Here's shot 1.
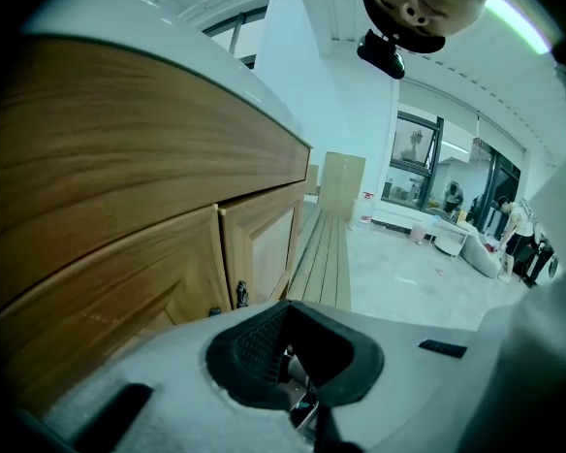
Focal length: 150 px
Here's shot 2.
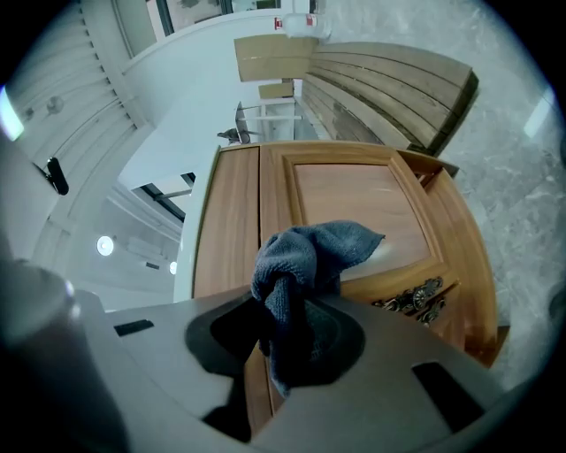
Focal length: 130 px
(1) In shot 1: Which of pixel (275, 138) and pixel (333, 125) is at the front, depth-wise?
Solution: pixel (275, 138)
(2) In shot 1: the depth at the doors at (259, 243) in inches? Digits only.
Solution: 6.9
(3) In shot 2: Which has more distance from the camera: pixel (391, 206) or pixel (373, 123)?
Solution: pixel (373, 123)
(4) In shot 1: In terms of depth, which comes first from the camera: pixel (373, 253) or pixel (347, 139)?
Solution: pixel (373, 253)
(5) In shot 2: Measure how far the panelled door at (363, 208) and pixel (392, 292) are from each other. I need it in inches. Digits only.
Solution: 4.3
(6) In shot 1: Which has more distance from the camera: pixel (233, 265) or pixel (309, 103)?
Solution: pixel (309, 103)
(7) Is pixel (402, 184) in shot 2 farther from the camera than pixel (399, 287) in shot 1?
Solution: no
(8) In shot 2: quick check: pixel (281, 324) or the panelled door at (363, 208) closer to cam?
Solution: pixel (281, 324)
